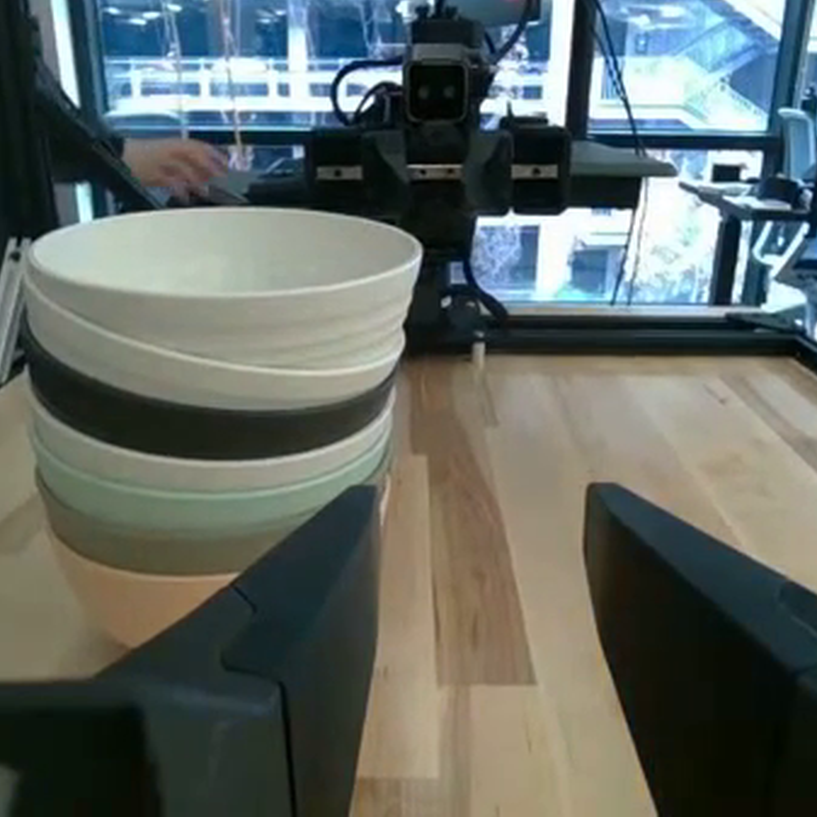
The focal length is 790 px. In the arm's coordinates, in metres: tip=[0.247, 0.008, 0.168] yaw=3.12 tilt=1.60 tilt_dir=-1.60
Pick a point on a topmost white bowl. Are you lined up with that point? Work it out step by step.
Topmost white bowl: pixel (296, 299)
Where the gripper would land if it went straight down: below the picture
Offset right in the picture: about -0.049 m
Offset up in the picture: about 0.153 m
Picture right, in the arm's axes = (cos(yaw), sin(yaw)) = (cos(3.12), sin(3.12)) = (-1.000, 0.022)
Picture up, in the arm's axes = (-sin(yaw), cos(yaw)) = (-0.022, -1.000)
Move = offset right * picture right + offset up * picture up = -0.049 * (-1.000, 0.022) + 0.153 * (-0.022, -1.000) = (0.046, -0.154) m
New position = tip + move = (0.247, 0.008) + (0.046, -0.154) = (0.293, -0.146) m
Length of the move = sqrt(0.046^2 + (-0.154)^2) = 0.161 m
Lined up (within 0.02 m)? 0.161 >= 0.02, so no
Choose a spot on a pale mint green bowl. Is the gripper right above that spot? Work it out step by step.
Pale mint green bowl: pixel (129, 505)
Where the gripper would land if it went straight down: below the picture
Offset right in the picture: about -0.110 m
Offset up in the picture: about 0.156 m
Picture right, in the arm's axes = (cos(yaw), sin(yaw)) = (cos(3.12), sin(3.12)) = (-1.000, 0.022)
Picture up, in the arm's axes = (-sin(yaw), cos(yaw)) = (-0.022, -1.000)
Move = offset right * picture right + offset up * picture up = -0.110 * (-1.000, 0.022) + 0.156 * (-0.022, -1.000) = (0.107, -0.158) m
New position = tip + move = (0.247, 0.008) + (0.107, -0.158) = (0.354, -0.150) m
Length of the move = sqrt(0.107^2 + (-0.158)^2) = 0.191 m
Lined up (within 0.02 m)? 0.191 >= 0.02, so no
